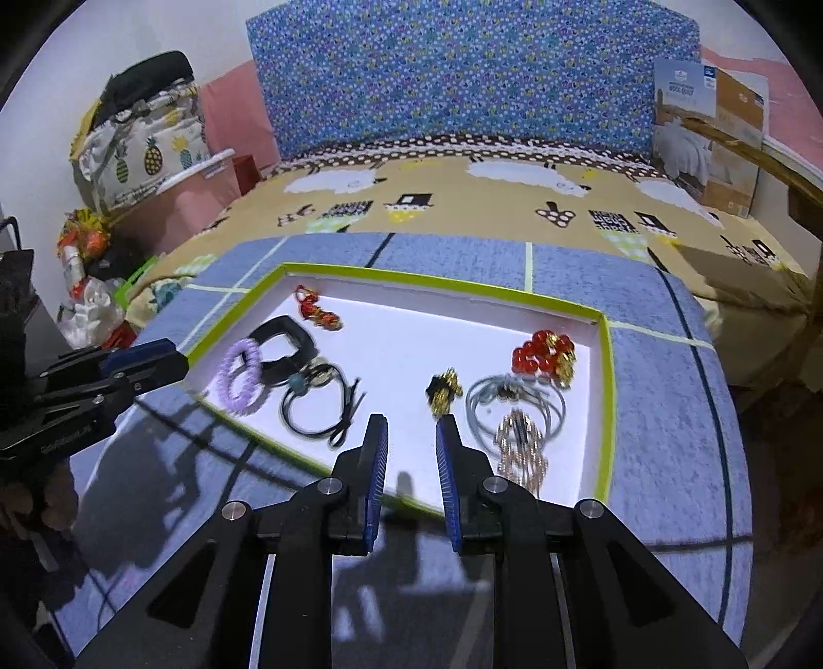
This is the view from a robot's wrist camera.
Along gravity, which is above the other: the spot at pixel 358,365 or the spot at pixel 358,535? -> the spot at pixel 358,535
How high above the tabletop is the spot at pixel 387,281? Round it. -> 1 inch
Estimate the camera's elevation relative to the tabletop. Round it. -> 6 inches
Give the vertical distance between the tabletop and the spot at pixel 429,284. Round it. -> 1 inch
